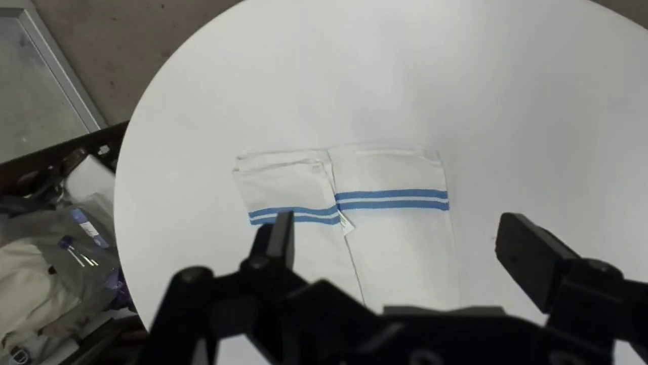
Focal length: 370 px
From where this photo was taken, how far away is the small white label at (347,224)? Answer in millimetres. about 494 mm
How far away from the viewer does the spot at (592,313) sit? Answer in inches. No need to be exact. about 4 in
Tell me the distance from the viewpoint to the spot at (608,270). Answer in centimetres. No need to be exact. about 12 cm
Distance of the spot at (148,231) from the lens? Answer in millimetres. about 642 mm
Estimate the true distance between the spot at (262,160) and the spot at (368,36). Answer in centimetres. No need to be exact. about 21 cm
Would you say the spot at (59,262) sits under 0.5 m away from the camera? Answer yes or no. no
